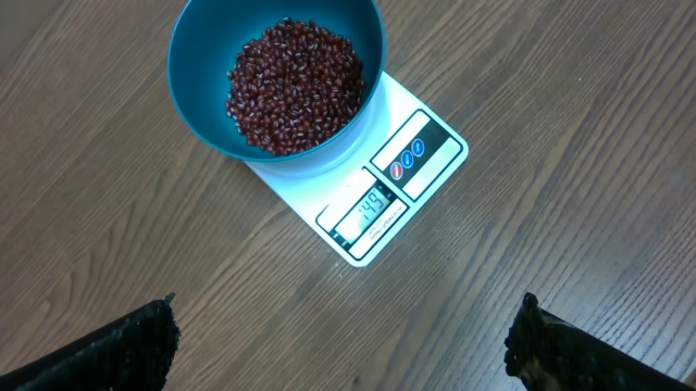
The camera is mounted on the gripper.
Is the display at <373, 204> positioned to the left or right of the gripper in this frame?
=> right
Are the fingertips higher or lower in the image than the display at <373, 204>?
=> lower
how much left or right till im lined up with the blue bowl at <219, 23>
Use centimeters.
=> 11.2 cm left
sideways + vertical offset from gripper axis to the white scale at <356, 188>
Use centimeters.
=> 0.6 cm right, then 6.3 cm down
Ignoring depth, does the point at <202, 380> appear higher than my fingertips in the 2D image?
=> no
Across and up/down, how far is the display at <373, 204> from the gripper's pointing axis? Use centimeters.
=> 2.2 cm right, then 7.6 cm down
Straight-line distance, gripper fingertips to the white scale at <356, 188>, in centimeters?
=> 23.0 cm
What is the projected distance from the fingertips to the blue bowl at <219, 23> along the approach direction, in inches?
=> 10.4 in
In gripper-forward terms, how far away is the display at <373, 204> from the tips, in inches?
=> 8.4 in
